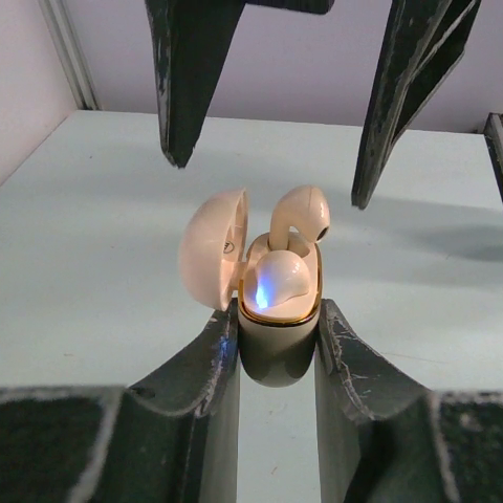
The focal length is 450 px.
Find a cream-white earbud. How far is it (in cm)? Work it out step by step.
Location: (303, 206)
Edges: (271, 217), (329, 217)
Size in the image = 329 − 271 = 58 px
True size ≈ 1.8 cm
Depth = focal length × true size ÷ size in the image = 450 × 1.8 ÷ 58 = 14.0 cm
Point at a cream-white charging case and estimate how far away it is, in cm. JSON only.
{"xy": [278, 325], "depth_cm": 11.7}
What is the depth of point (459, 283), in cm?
50.6
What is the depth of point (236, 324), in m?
0.122
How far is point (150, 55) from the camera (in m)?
0.775
